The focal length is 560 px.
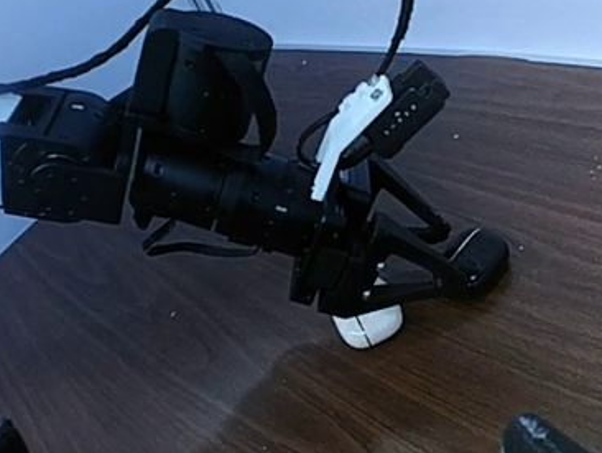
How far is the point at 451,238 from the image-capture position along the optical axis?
42.3 cm

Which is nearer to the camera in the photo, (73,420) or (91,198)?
(91,198)

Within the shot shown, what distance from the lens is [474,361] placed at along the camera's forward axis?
342 mm

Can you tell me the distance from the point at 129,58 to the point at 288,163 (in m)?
0.61

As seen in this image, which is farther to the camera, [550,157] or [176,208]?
[550,157]

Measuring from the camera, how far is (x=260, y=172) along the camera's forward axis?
12.50 inches

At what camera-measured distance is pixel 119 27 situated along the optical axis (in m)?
0.81

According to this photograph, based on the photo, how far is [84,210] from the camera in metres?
0.30

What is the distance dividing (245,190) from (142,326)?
0.24 m

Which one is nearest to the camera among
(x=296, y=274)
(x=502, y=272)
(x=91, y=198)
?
(x=91, y=198)

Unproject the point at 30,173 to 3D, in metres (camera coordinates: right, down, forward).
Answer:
(-0.149, -0.027, 0.283)

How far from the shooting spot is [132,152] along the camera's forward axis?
29.6cm

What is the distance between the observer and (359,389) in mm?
363

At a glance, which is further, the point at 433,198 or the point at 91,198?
the point at 433,198

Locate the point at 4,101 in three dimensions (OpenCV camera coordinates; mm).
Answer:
(-174, -71, 289)

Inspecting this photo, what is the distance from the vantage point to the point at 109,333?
49.9 centimetres

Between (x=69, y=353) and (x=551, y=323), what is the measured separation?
41.9cm

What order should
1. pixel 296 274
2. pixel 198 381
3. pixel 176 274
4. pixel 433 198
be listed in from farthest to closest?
pixel 176 274 > pixel 433 198 > pixel 198 381 > pixel 296 274

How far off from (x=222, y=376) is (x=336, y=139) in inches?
8.22

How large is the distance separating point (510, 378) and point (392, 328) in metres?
0.09

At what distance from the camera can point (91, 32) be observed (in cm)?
77.7

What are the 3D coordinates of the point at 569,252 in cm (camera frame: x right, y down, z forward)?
(19.1, 2.2, 36.7)

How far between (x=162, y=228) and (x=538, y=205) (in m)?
0.35
